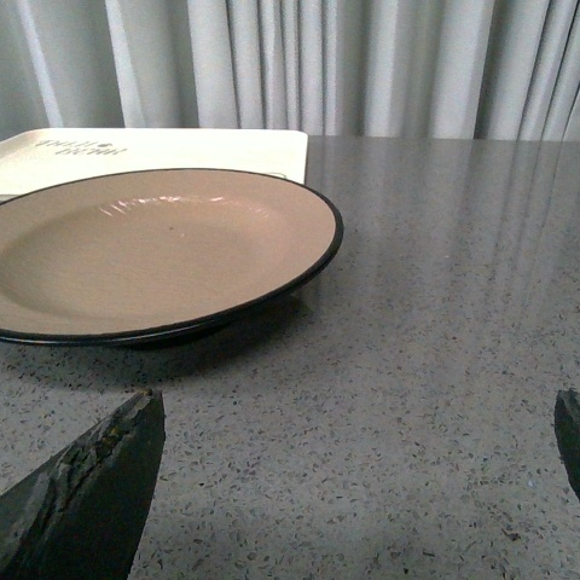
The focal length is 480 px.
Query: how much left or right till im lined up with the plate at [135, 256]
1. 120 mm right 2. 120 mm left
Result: 2. 120 mm left
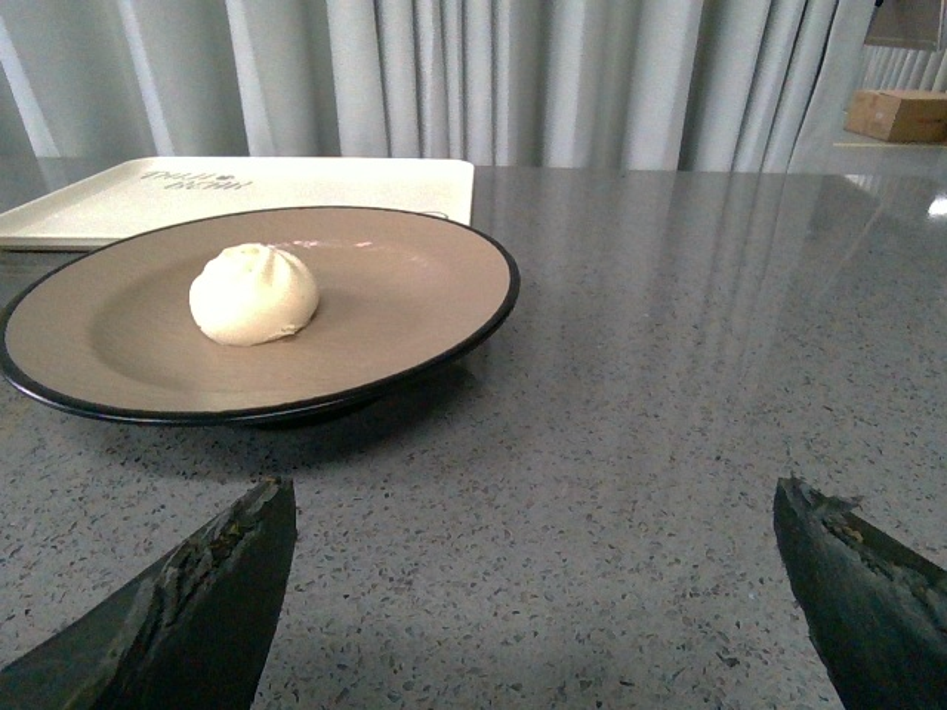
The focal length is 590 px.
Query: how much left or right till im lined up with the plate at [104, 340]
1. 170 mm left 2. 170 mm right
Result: 1. 170 mm left
